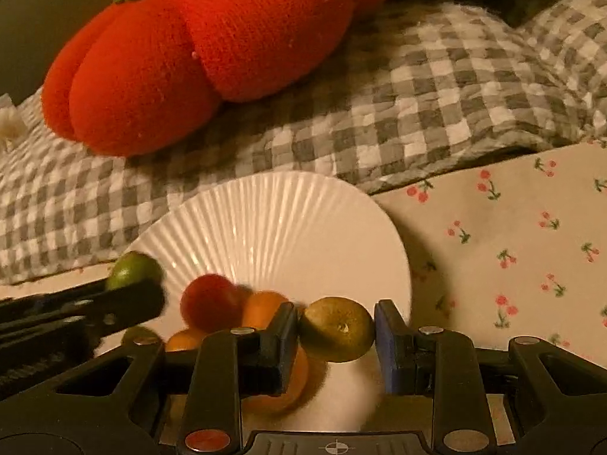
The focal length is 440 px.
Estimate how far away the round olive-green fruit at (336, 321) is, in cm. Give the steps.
Actual span ≈ 2.0 cm
Edges: (336, 297), (336, 363)
Span in pixels = 363 - 297 = 66 px
Distance from the camera = focal length * actual span / span in pixels = 440 * 2.0 / 66 = 13.3 cm
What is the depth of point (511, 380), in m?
0.08
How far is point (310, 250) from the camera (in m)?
0.26
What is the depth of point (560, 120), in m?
0.26
